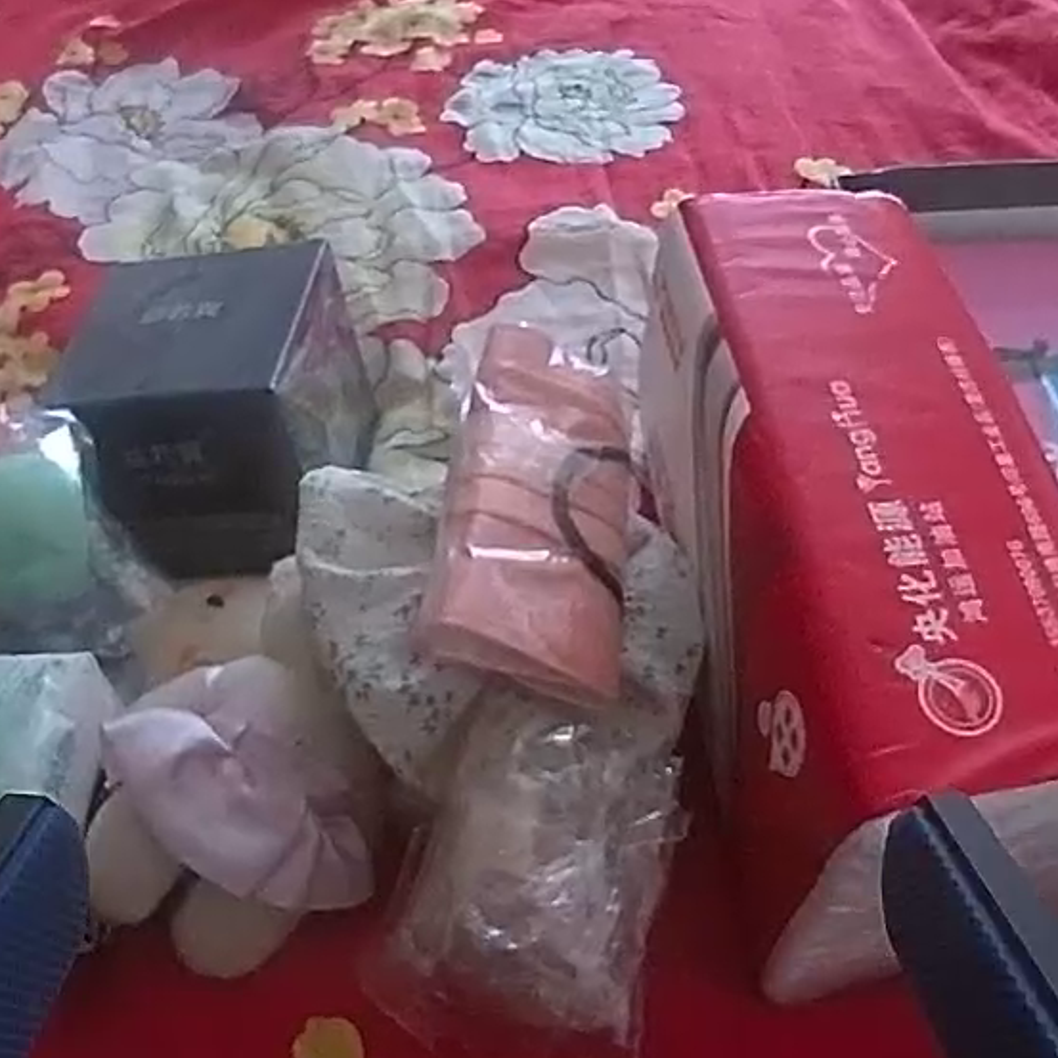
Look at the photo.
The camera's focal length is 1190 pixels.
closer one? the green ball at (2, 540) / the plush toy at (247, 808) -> Depth-wise, of the green ball at (2, 540) and the plush toy at (247, 808), the nearer is the plush toy.
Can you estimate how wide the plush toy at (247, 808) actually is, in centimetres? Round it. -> The true width of the plush toy at (247, 808) is 6 cm.
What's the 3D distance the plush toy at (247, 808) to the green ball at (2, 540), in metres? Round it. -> distance from the plush toy at (247, 808) to the green ball at (2, 540) is roughly 0.10 m
